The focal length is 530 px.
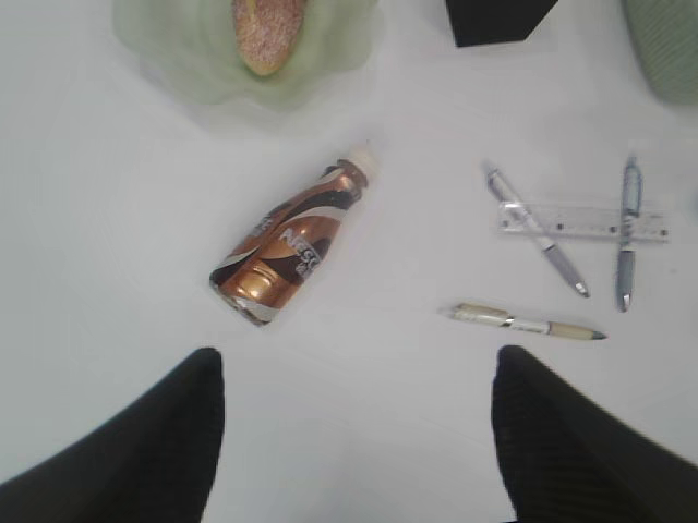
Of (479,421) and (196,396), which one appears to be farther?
(479,421)

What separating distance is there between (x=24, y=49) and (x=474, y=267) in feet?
1.392

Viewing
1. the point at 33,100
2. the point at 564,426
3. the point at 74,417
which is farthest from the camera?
the point at 33,100

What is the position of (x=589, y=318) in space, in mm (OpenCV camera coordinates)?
(211, 66, 477)

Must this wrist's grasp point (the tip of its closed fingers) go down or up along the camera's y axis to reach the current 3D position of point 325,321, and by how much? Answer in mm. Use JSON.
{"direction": "down", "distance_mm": 33}

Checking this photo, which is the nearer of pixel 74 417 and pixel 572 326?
pixel 74 417

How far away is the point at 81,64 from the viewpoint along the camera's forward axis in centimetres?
45.7

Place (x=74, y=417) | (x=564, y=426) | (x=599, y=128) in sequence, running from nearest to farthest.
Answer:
(x=564, y=426)
(x=74, y=417)
(x=599, y=128)

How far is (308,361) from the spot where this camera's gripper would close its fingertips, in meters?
0.325

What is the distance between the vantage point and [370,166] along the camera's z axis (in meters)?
0.439

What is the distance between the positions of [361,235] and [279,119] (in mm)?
126

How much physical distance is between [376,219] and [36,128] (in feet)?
0.951

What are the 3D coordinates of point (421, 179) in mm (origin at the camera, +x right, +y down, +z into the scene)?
(64, -58, 480)

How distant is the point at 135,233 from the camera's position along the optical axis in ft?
1.434

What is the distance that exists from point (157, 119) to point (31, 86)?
10.4 centimetres

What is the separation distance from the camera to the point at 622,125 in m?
0.518

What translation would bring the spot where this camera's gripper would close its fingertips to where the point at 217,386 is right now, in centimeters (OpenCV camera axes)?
(-3.0, -0.2, -0.8)

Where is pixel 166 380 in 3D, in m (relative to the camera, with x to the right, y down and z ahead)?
(-0.034, 0.026, 0.101)

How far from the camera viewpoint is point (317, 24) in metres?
0.489

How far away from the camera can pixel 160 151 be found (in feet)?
1.484

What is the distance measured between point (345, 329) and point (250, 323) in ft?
0.256

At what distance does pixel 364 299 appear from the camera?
0.453m

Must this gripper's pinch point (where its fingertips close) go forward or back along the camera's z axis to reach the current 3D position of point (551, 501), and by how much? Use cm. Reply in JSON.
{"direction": "back", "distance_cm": 3.0}

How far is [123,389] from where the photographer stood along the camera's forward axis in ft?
1.362

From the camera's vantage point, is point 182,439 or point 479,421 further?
point 479,421

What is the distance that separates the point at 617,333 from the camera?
478mm

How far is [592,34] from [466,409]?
383mm
